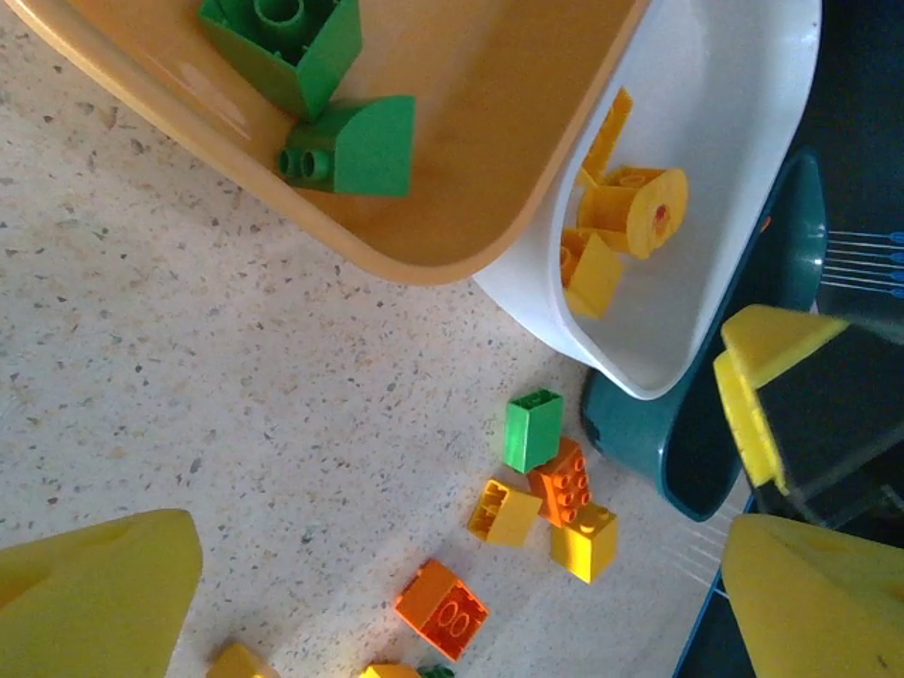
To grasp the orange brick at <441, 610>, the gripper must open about 3 cm.
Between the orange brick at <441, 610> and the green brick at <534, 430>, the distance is 10 cm.
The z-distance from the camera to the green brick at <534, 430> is 30 cm.
